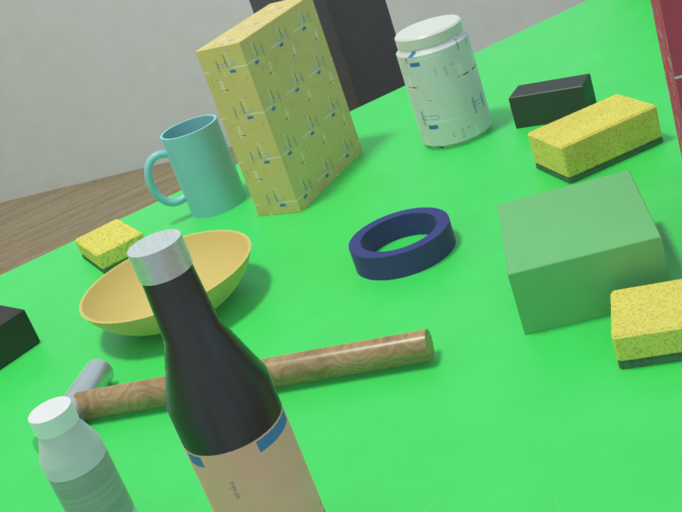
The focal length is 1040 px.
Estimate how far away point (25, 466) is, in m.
0.863
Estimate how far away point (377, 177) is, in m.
1.208
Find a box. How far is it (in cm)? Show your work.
Location: (550, 99)
Endpoints: (511, 108), (594, 94)
Span in pixels = sqrt((594 - 511)^2 + (108 - 94)^2) = 84 px
Physical span: about 9.3 cm
Depth = focal length * physical span / span in pixels = 1040 * 9.3 / 84 = 115.1 cm
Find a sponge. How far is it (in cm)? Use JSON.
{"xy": [108, 244], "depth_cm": 121.5}
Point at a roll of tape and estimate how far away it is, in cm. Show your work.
Location: (406, 256)
Endpoints: (353, 260), (452, 227)
Span in pixels = sqrt((452 - 353)^2 + (260 - 227)^2) = 104 px
Physical span: about 9.7 cm
Depth = focal length * physical span / span in pixels = 1040 * 9.7 / 104 = 97.0 cm
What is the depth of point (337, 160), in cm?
125.5
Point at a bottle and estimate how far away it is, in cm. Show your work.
Location: (77, 461)
Endpoints: (47, 478), (106, 449)
Span in pixels = sqrt((106 - 47)^2 + (478 - 449)^2) = 66 px
Physical span: about 4.2 cm
Depth = focal length * physical span / span in pixels = 1040 * 4.2 / 66 = 66.2 cm
